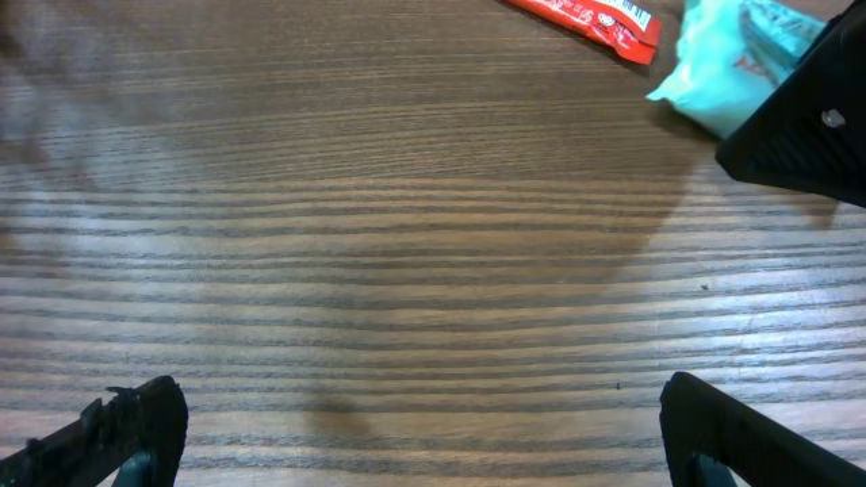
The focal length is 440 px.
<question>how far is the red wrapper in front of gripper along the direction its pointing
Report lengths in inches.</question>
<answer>6.3 inches</answer>
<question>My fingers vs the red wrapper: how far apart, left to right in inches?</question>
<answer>3.3 inches to the right</answer>
